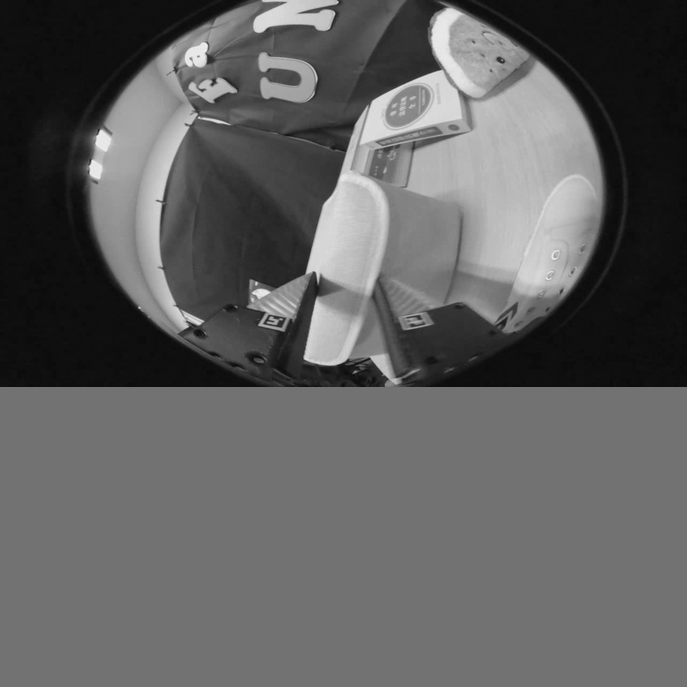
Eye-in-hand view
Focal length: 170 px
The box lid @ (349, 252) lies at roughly 12.6 centimetres from the camera.
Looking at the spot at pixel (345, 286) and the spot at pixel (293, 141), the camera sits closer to the spot at pixel (345, 286).
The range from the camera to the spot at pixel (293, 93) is 62.1 centimetres.
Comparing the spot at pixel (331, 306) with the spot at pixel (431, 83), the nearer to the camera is the spot at pixel (331, 306).
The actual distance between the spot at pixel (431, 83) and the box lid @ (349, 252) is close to 37.3 centimetres.
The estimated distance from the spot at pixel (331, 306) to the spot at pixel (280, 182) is 94.5 centimetres.
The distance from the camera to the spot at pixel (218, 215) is 88.4 centimetres.
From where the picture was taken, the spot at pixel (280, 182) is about 95.4 centimetres away.
